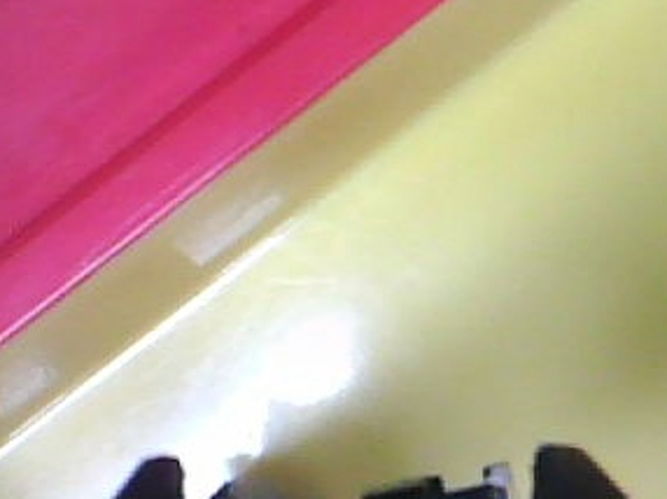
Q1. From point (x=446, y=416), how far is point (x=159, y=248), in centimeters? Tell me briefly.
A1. The 3D distance between point (x=446, y=416) and point (x=159, y=248) comes to 7.2cm.

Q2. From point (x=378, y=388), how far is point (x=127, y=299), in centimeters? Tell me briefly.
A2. The 3D distance between point (x=378, y=388) and point (x=127, y=299) comes to 5.8cm.

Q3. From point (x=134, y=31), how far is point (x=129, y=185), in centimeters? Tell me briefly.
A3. The 3D distance between point (x=134, y=31) and point (x=129, y=185) comes to 4.9cm.

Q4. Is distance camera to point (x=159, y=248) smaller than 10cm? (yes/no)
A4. no

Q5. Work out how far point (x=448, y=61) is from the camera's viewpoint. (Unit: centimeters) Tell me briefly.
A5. Point (x=448, y=61) sits 24.3cm from the camera.

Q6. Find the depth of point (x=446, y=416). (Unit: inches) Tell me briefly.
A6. The z-distance from the camera to point (x=446, y=416) is 9.9in.

